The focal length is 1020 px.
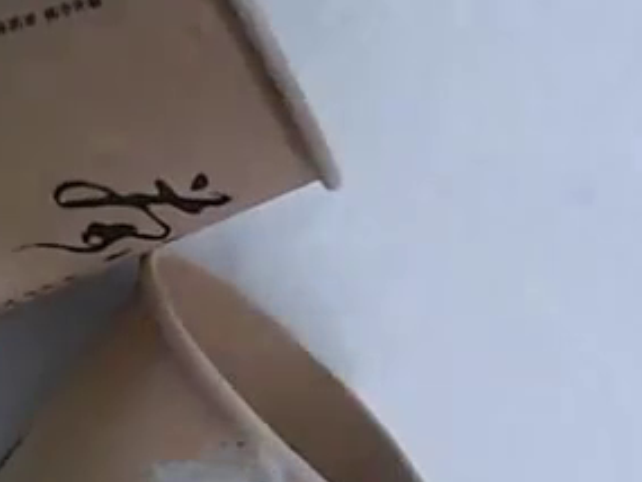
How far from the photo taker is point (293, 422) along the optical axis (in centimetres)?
21.9

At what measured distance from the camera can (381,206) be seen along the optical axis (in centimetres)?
22.6

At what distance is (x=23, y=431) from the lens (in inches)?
8.59

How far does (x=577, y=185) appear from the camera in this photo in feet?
0.781

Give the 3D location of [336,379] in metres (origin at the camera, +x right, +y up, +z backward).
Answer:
(0.004, -0.031, -0.226)

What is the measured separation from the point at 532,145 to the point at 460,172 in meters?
0.018

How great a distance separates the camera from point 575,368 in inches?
9.82

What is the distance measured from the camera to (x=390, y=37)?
8.58 inches

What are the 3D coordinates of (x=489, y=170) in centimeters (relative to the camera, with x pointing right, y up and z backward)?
(3.8, 1.6, -23.1)

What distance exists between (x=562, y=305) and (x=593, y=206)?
0.080ft

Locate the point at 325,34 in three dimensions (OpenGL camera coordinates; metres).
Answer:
(0.001, 0.042, -0.214)

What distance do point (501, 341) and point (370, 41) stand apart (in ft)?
0.252

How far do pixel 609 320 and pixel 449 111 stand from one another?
0.068 metres

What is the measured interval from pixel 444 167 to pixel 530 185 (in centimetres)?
2.1

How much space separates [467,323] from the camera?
238 mm

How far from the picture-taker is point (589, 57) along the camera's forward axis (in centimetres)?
23.1

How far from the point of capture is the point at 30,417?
21.8cm

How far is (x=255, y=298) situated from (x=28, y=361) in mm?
51
